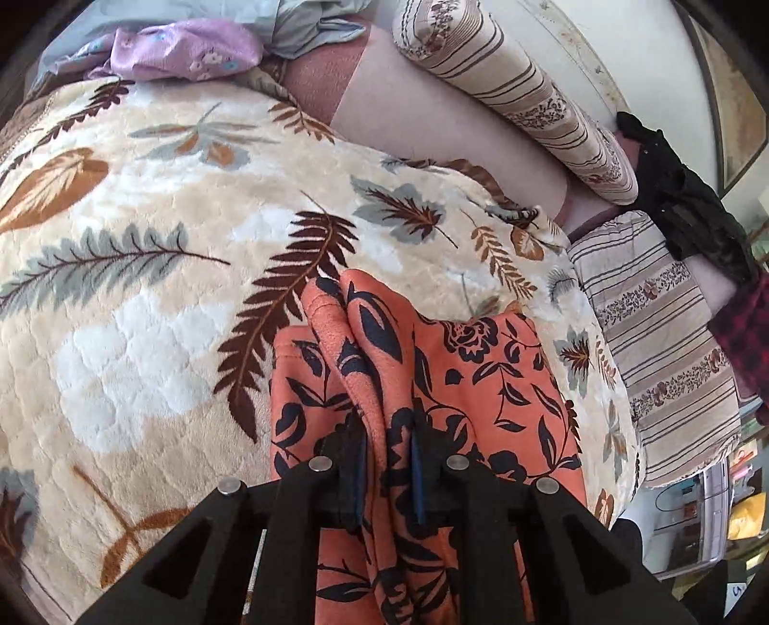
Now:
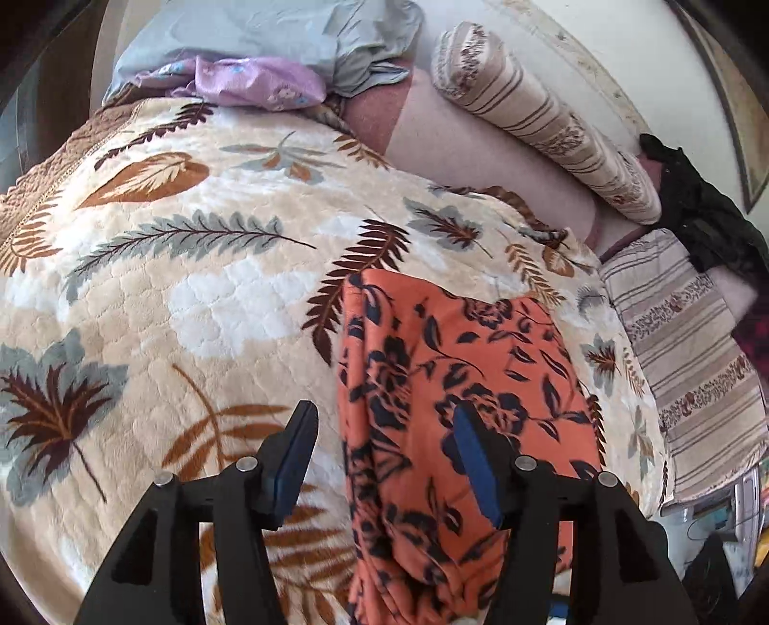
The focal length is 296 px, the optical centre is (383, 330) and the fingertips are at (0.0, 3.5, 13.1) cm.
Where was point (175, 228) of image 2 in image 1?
[60, 261]
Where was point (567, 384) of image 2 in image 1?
[561, 424]
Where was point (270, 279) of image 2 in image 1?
[169, 321]
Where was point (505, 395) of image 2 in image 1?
[500, 454]
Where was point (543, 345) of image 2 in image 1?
[534, 377]
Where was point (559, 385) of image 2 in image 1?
[554, 428]
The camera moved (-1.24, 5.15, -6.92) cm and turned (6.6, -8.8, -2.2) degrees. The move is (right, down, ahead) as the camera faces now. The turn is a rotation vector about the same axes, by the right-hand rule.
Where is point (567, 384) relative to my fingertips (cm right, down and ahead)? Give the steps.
Match in image 1: (561, 424)
Lens distortion: too large to triangulate
Estimated depth ≈ 22.4 cm
Right of the camera ≈ 16.4 cm
Down from the camera ≈ 4.9 cm
Offset = (right, down, depth) - fingertips = (16.4, 4.9, 22.4) - (0.0, 3.5, 13.1) = (16.4, 1.4, 9.3) cm
Is that point where the fingertips would close? no
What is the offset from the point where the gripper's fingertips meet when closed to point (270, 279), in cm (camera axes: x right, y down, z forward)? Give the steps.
Match in image 1: (169, 321)
Lens distortion: noticeable, but triangulation still works here
With the camera's turn undone = (169, 321) rotated by (-6.6, 8.8, 2.2) degrees = (231, 348)
Parallax in y = 348 - 279 = 69 px
Pixels from centre = 348 - 330 = 18 px
Depth = (focal length × move down - pixels from centre × move ahead) / parallax = (296 × 5.15 - 18 × (-6.92)) / 69 = (1524.4 - (-124.56)) / 69 = 1648.96 / 69 = 23.9 cm
Right of the camera ≈ -9.7 cm
Down from the camera ≈ -4.4 cm
Offset = (right, down, depth) - fingertips = (-9.7, -4.4, 23.9) - (0.0, 3.5, 13.1) = (-9.7, -7.9, 10.8) cm
Is that point where the fingertips would close? no
